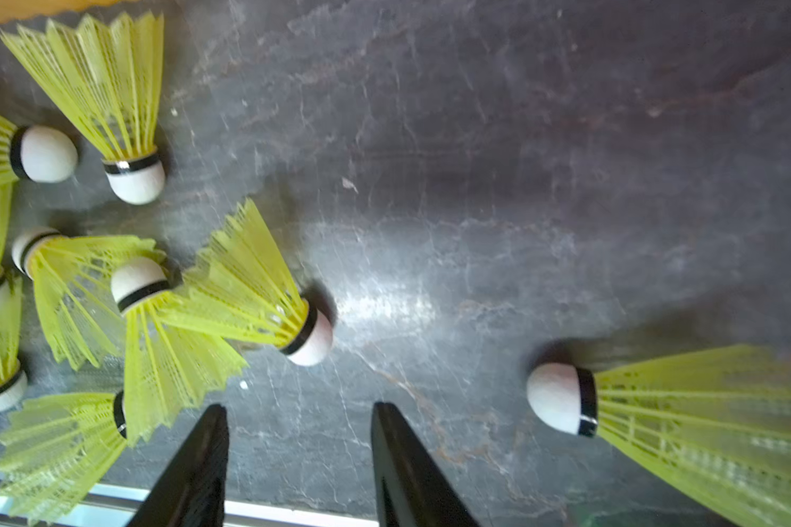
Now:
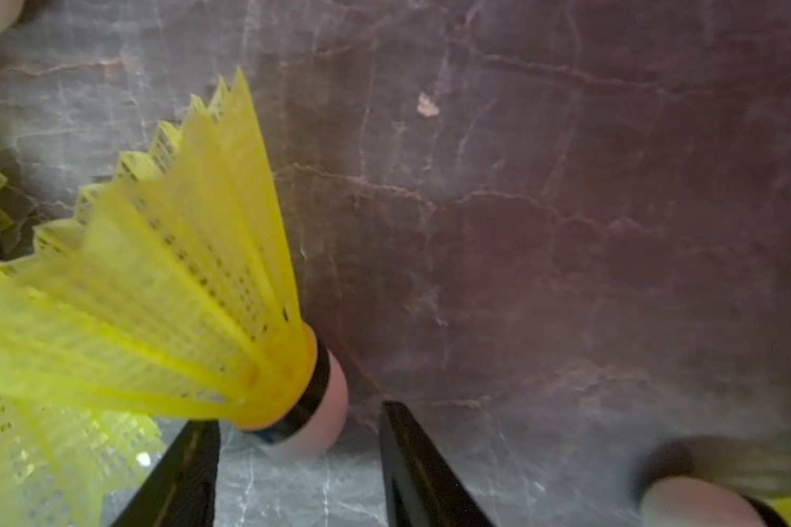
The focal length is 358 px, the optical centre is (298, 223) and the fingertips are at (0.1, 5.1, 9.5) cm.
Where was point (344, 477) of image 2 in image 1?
[350, 385]
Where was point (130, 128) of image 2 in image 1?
[213, 220]
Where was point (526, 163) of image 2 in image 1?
[405, 200]
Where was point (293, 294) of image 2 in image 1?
[292, 286]
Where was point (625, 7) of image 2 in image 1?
[435, 116]
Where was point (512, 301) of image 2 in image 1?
[419, 273]
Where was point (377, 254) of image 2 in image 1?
[340, 260]
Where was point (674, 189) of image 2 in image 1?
[492, 198]
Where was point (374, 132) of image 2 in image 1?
[324, 201]
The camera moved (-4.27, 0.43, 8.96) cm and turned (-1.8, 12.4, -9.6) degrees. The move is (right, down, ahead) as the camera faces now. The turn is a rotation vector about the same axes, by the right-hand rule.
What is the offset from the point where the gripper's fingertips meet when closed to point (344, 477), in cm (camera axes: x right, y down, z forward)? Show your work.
Match in image 1: (350, 385)
Lens distortion: small
Corrected for the turn = (350, 385) rotated by (1.8, -12.4, 9.6) degrees = (246, 372)
Parallax in y = 372 - 477 = -105 px
Pixels from centre = 372 - 223 = 149 px
Depth = (focal length * move down - pixels from centre * move ahead) / parallax = (358 * 0.43 - 149 * 8.96) / (-105) = (153.94 - 1335.04) / (-105) = -1181.1 / (-105) = 11.2 cm
Right of the camera ≈ 1.5 cm
Down from the camera ≈ 7.4 cm
From the fingertips = (right, down, depth) - fingertips = (1.5, 7.4, 11.2) - (0.1, 5.1, 9.5) = (1.4, 2.3, 1.7) cm
Would closing now pinch that exact spot? no
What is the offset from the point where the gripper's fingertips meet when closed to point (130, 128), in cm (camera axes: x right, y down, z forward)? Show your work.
Match in image 1: (213, 220)
Lens distortion: small
Corrected for the turn = (213, 220) rotated by (1.8, -12.4, 9.6) degrees = (128, 186)
Parallax in y = 186 - 128 = 58 px
Pixels from centre = 186 - 223 = -37 px
Depth = (focal length * move down - pixels from centre * move ahead) / parallax = (358 * 0.43 - (-37) * 8.96) / 58 = (153.94 - (-331.52)) / 58 = 485.46 / 58 = 8.4 cm
Right of the camera = (x - centre x) * depth / focal length = (130 - 298) * 8.4 / 358 = -3.9 cm
Down from the camera = (y - centre y) * depth / focal length = (128 - 223) * 8.4 / 358 = -2.2 cm
From the fingertips = (right, down, depth) - fingertips = (-3.9, -2.2, 8.4) - (0.1, 5.1, 9.5) = (-4.0, -7.3, -1.1) cm
Would closing now pinch that exact spot? no
